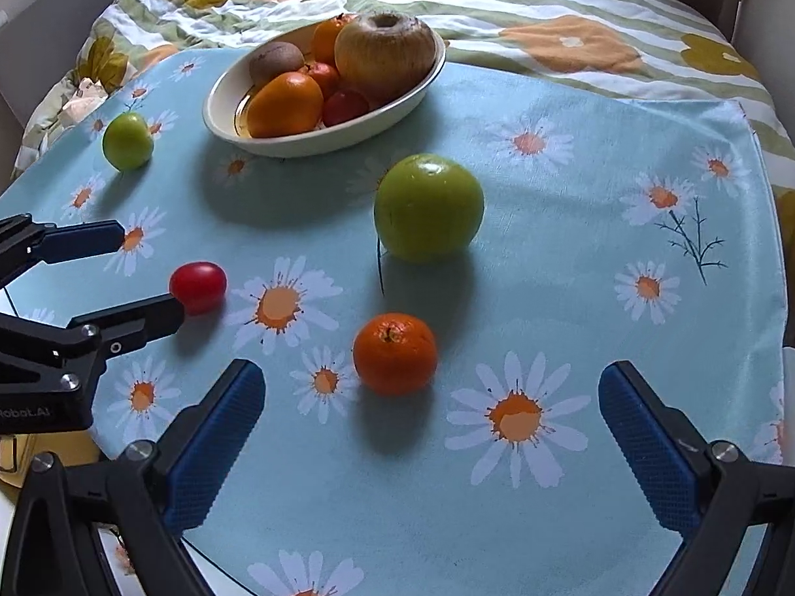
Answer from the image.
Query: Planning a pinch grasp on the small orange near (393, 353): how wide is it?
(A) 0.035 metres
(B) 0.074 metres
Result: A
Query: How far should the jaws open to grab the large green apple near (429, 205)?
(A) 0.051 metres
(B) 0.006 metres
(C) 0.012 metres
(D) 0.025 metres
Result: A
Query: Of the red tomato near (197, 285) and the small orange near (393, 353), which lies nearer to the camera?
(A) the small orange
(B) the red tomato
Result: A
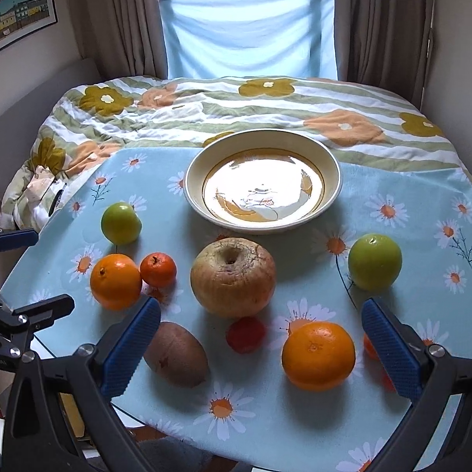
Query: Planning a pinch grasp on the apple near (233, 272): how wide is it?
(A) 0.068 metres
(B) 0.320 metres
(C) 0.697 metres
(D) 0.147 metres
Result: A
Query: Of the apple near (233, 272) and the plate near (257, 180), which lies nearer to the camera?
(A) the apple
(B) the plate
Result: A
